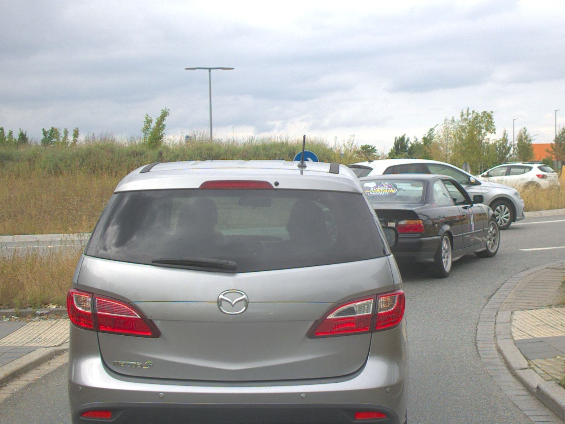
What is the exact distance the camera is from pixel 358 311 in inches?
221

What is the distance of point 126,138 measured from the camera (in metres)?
39.1

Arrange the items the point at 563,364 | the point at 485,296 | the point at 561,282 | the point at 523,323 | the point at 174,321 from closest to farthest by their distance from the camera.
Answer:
the point at 174,321
the point at 563,364
the point at 523,323
the point at 485,296
the point at 561,282

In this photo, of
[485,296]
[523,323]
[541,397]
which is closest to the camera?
[541,397]

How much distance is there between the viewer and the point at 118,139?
3856 cm

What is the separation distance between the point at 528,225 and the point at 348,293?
2074 centimetres

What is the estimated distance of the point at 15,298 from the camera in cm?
1311

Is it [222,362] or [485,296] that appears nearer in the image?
[222,362]

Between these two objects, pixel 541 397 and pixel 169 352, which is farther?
pixel 541 397

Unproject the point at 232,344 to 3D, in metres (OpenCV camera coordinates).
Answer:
(-0.24, 0.63, 5.79)

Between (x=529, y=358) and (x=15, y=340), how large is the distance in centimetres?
475

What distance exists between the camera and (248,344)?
5693mm

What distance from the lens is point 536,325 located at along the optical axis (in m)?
11.8

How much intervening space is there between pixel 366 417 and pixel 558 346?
16.1 feet

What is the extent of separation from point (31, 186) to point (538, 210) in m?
12.3

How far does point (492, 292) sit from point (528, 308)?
132cm

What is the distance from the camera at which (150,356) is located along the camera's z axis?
568cm

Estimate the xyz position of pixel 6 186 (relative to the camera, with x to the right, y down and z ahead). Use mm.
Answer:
(-6831, -618, 30041)

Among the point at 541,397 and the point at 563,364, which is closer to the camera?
the point at 541,397

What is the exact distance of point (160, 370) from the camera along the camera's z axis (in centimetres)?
567

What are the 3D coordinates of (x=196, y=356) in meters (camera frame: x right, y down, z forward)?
(-0.40, 0.67, 5.68)

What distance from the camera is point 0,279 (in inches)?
526

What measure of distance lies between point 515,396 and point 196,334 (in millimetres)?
3506
